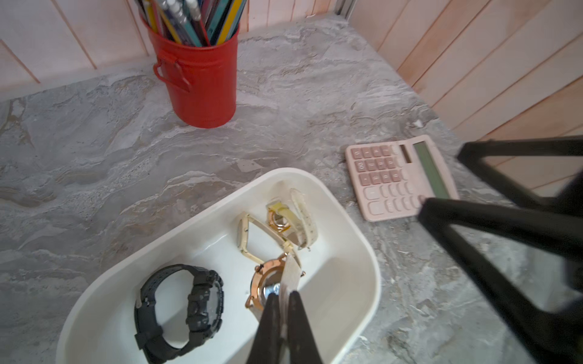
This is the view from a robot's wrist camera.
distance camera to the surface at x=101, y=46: 29.2 centimeters
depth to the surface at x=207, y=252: 22.4 centimeters
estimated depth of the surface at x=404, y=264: 28.4 centimeters
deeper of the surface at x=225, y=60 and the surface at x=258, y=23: The surface at x=258, y=23
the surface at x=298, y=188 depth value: 22.7 centimeters
